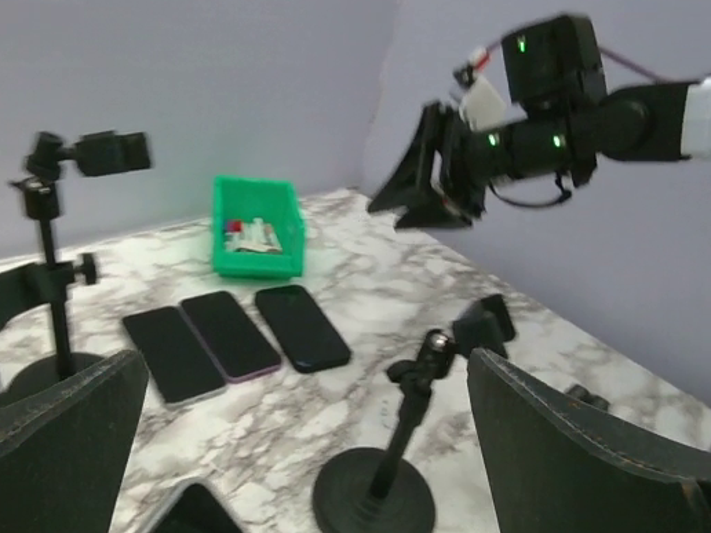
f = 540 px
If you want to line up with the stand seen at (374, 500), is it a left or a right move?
right
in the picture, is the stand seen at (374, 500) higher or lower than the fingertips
lower
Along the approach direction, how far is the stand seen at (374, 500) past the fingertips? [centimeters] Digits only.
8.2
